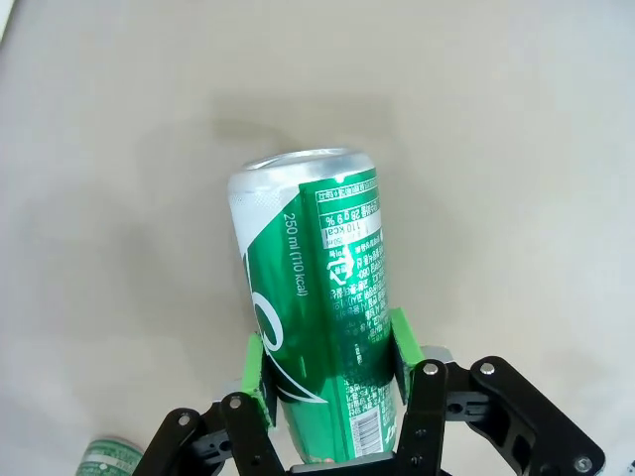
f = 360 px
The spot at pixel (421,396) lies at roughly 9.3 cm from the camera.
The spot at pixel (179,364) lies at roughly 17.2 cm from the camera.
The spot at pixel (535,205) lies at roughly 17.4 cm from the camera.
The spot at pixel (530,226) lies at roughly 17.7 cm from the camera.
